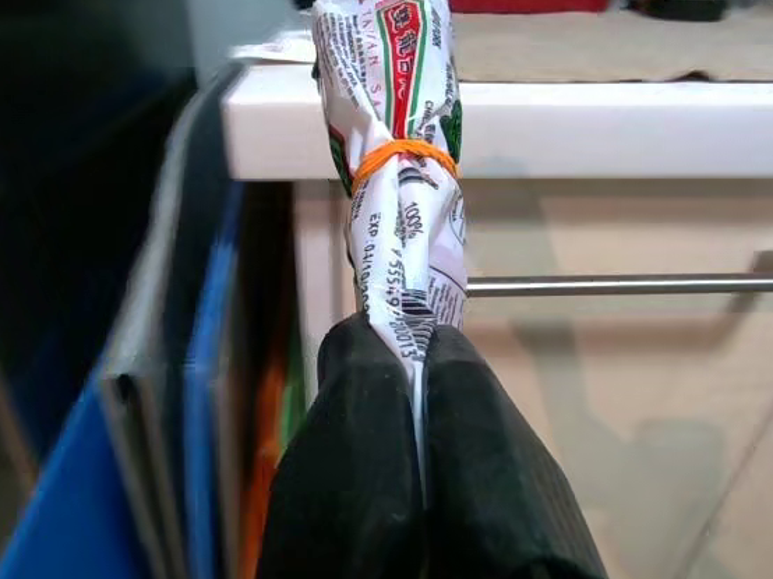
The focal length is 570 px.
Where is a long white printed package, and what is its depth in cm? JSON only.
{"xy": [384, 38], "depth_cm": 13.5}
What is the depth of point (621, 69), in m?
0.331
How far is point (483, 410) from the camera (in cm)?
6.9
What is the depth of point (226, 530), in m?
0.279
